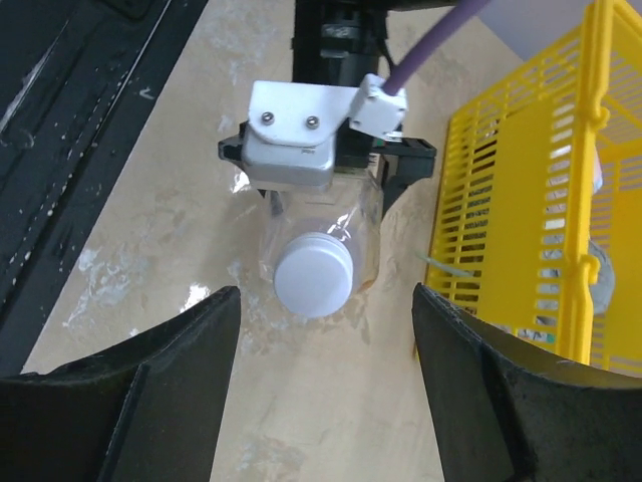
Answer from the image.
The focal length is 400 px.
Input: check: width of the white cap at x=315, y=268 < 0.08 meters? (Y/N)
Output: Y
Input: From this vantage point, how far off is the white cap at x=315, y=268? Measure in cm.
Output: 19.2 centimeters
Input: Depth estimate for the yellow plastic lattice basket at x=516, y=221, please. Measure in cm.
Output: 43.2 centimeters
